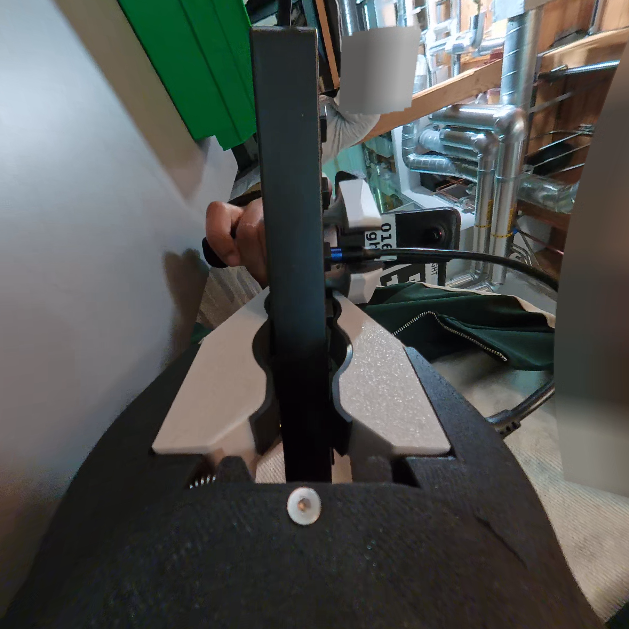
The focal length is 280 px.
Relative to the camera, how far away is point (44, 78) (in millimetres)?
121

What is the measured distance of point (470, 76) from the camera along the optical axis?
8.151ft

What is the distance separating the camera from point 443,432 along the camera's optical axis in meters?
0.068

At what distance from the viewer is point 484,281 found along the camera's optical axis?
3200 millimetres

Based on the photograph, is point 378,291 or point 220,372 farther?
point 378,291

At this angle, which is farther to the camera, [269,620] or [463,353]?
[463,353]

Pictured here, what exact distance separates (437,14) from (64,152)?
210.11 inches

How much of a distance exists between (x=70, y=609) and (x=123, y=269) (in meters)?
0.121

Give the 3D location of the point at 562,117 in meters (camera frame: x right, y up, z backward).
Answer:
(2.336, 1.868, -2.722)

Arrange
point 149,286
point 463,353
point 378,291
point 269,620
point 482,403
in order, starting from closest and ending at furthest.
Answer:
point 269,620 < point 149,286 < point 482,403 < point 463,353 < point 378,291

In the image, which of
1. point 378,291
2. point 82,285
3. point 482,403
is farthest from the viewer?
point 378,291

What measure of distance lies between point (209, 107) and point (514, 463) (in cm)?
38.1

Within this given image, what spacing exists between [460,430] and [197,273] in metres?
0.191

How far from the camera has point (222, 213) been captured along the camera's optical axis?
196mm

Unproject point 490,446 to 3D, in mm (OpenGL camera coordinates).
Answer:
(40, -30, -65)

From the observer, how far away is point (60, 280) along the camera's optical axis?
94mm

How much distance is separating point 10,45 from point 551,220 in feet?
11.329

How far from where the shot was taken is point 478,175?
8.630 feet

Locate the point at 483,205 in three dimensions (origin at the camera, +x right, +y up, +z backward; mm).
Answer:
(1617, 1041, -2739)

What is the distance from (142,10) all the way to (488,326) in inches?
17.43

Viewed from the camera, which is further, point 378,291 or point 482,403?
point 378,291

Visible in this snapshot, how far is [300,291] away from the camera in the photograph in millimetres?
98

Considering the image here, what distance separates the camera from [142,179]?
0.174m
